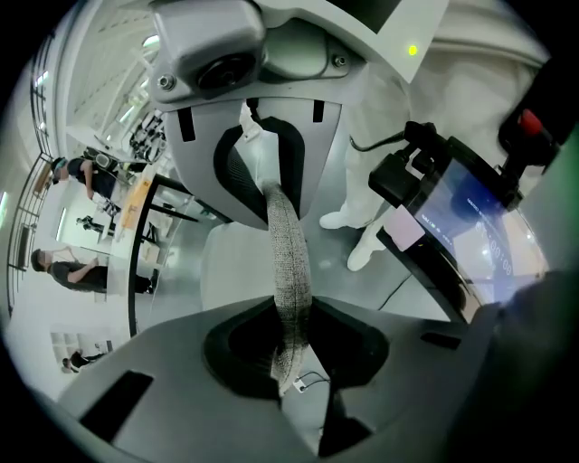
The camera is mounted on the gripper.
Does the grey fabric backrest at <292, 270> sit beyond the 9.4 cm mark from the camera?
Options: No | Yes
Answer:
No
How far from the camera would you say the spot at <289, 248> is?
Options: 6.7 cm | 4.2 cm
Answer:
6.7 cm
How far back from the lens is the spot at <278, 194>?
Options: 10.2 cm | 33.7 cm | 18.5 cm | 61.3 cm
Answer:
10.2 cm
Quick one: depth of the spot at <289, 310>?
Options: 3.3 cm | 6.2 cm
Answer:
6.2 cm
